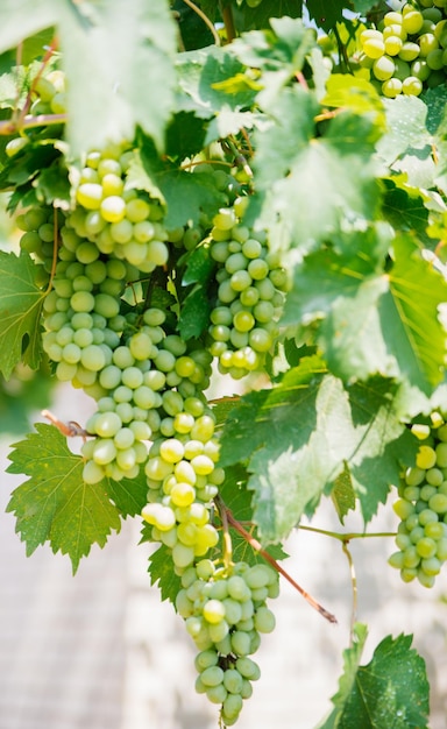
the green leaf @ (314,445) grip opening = 11.5 centimetres
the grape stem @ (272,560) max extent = 11.1 centimetres
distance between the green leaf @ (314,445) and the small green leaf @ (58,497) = 24.0 centimetres
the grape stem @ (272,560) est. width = 0.4 centimetres
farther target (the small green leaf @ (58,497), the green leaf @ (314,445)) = the small green leaf
